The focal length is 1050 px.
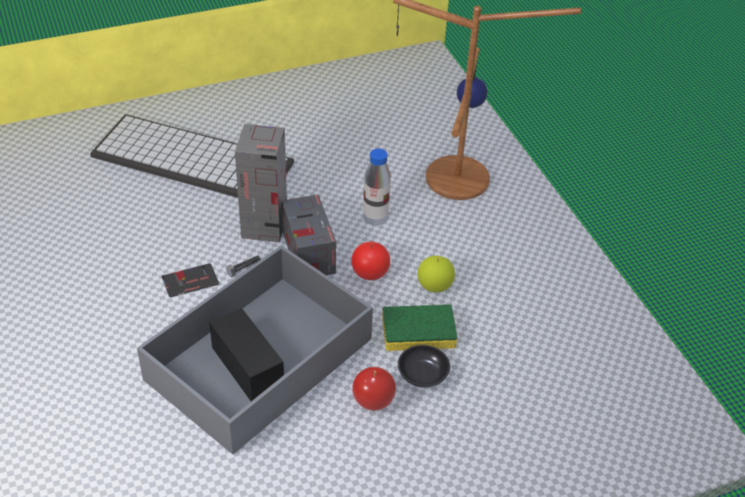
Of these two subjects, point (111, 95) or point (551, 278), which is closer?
point (551, 278)

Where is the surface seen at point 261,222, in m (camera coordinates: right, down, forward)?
(-0.190, -0.044, 1.799)

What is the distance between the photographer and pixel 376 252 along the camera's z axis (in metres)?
1.734

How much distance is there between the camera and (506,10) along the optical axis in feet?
12.296

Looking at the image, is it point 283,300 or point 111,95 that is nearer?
point 283,300

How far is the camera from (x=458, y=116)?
1.768 metres

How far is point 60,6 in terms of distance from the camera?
12.032 ft

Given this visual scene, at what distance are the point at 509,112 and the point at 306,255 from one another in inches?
68.33

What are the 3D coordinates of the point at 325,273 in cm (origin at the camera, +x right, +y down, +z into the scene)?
(-7.9, 4.2, 177.1)

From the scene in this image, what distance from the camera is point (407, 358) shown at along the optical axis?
1.637m

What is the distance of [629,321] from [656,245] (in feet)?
4.063

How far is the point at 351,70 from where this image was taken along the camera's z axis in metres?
2.207

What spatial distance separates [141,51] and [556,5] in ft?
6.970

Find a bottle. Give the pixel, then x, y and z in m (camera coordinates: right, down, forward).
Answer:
[376, 189], at (0.007, -0.102, 1.808)

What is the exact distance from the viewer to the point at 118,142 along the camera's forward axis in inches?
78.07

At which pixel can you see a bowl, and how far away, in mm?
[424,366], 1636 mm

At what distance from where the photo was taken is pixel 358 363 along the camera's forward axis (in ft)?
5.382

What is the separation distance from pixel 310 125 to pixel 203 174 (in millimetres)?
257

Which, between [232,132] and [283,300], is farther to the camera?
[232,132]
